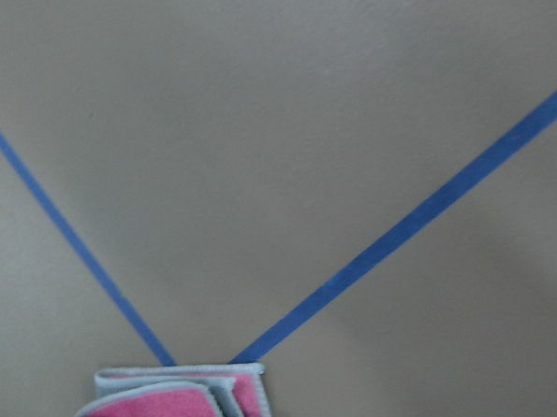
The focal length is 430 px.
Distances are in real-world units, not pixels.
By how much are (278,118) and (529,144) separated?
5.00 inches

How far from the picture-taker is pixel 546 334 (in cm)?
20.6

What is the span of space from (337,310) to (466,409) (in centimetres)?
8.2

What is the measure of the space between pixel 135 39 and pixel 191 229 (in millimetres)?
125

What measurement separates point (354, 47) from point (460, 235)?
0.111 meters

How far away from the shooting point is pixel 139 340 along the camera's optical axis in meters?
0.293

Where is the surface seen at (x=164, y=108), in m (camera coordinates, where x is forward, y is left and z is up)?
(0.270, 0.071, 0.062)

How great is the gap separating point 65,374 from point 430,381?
0.841ft

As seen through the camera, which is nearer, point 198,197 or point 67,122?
point 198,197

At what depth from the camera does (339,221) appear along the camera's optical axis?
23.6 centimetres

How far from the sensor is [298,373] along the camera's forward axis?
9.98 inches

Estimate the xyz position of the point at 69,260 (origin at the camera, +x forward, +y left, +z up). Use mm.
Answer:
(309, 148, -37)

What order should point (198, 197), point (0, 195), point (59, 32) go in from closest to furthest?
1. point (198, 197)
2. point (59, 32)
3. point (0, 195)

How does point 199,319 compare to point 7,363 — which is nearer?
point 199,319

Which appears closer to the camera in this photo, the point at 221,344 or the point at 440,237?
the point at 440,237

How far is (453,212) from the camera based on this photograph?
0.706ft

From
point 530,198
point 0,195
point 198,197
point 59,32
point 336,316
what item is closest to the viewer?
point 530,198

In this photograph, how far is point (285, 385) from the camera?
257mm

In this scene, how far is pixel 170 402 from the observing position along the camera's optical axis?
274mm

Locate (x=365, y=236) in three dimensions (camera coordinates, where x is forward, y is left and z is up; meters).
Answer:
(0.232, -0.047, -0.015)

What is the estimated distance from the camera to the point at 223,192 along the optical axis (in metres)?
0.260

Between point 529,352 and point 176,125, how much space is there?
229mm

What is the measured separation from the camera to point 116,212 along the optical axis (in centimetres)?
29.0
